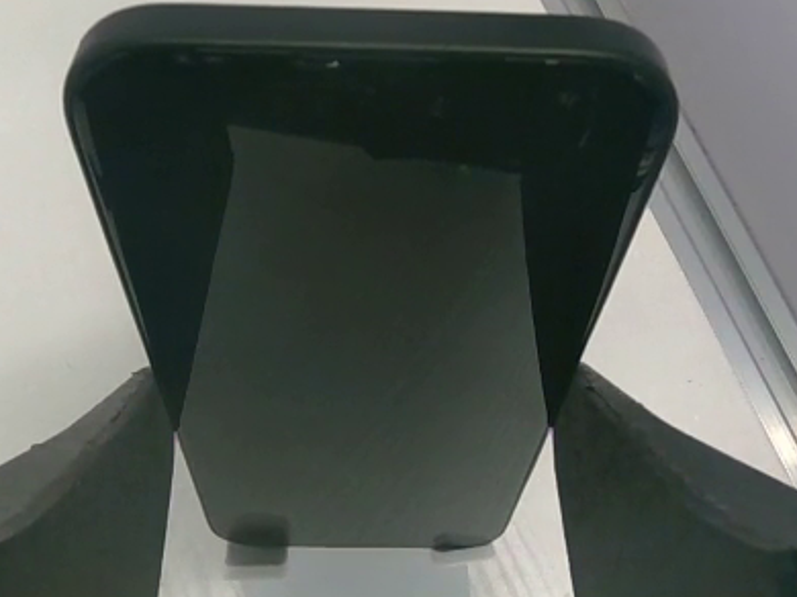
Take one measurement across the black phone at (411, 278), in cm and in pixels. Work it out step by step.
Physical size: about 6.8 cm
Edges: (119, 273), (610, 283)
Apparent size = sqrt((610 - 119)^2 + (283 - 273)^2) = 491 px
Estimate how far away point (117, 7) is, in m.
0.286
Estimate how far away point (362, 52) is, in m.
0.082
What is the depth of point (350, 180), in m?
0.096
